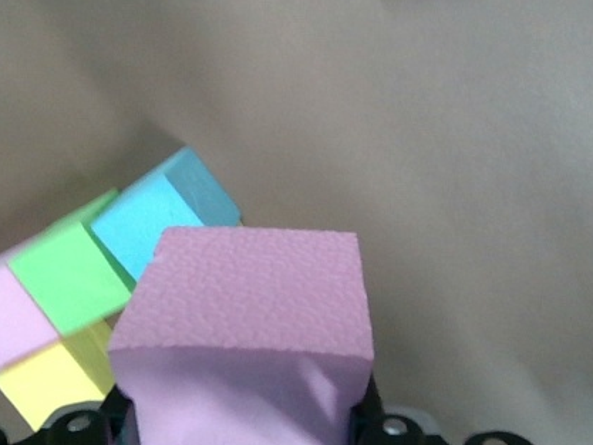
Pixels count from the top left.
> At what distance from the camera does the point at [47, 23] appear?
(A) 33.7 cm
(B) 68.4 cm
(A) 33.7 cm
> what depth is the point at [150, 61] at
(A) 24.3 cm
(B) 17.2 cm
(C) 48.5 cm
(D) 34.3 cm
(D) 34.3 cm
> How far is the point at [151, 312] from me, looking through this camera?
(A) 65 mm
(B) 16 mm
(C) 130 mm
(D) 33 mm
(C) 130 mm
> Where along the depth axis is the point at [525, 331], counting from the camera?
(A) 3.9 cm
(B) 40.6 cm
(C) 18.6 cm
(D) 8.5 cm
(B) 40.6 cm
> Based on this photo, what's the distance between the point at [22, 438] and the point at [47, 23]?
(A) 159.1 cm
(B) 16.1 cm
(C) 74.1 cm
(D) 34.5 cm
(D) 34.5 cm
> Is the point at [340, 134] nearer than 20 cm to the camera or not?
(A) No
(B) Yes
(A) No
